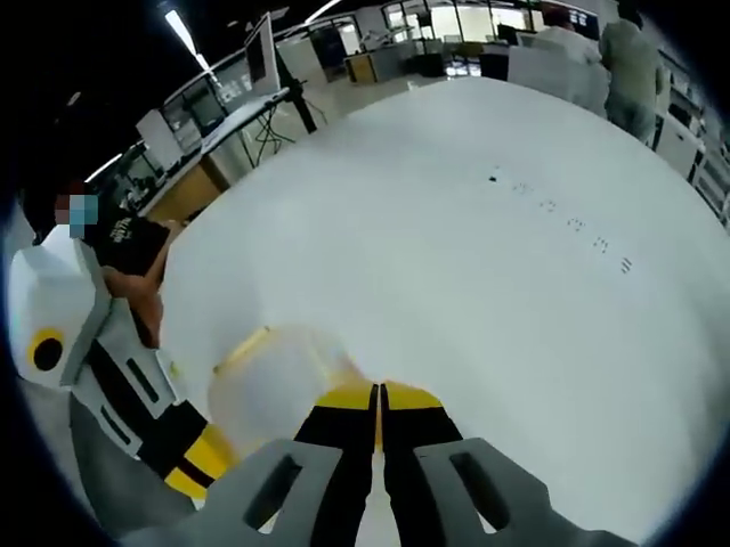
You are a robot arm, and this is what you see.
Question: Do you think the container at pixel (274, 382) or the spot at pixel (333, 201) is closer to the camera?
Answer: container at pixel (274, 382)

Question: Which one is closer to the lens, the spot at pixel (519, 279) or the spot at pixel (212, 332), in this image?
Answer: spot at pixel (519, 279)

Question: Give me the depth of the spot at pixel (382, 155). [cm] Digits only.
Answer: 38.6

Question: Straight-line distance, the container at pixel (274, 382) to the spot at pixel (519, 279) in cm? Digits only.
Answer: 26.5

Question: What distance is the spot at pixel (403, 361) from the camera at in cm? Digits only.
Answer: 19.7

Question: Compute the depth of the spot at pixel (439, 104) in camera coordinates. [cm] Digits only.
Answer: 49.2

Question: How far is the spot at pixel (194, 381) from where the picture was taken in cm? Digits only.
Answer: 23.7

